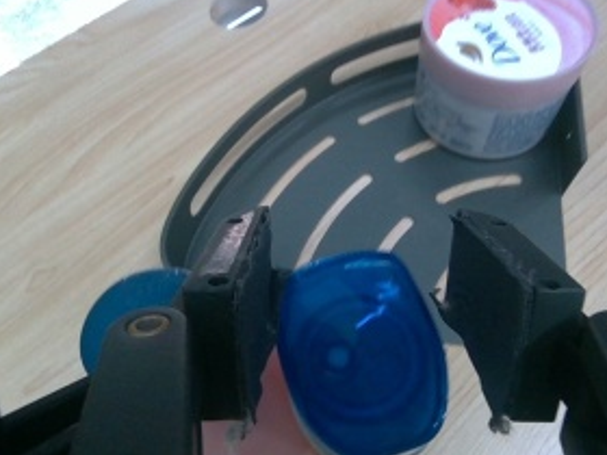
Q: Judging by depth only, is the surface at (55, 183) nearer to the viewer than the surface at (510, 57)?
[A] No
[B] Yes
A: [A]
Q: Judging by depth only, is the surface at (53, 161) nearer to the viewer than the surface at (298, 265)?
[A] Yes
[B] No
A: [B]
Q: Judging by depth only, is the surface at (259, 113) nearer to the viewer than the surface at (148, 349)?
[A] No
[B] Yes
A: [A]
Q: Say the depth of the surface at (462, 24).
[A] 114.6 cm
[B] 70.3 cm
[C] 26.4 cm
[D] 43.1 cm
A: [C]
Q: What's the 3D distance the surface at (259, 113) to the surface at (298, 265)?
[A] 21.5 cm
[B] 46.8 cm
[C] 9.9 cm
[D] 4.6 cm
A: [C]
